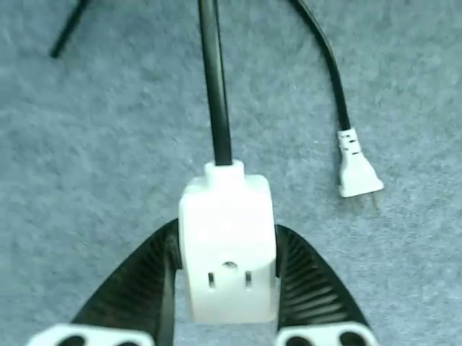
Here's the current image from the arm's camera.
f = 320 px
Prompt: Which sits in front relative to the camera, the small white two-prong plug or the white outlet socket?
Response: The white outlet socket

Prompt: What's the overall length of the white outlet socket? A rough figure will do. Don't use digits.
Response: Two inches

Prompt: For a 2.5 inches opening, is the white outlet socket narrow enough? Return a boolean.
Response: True

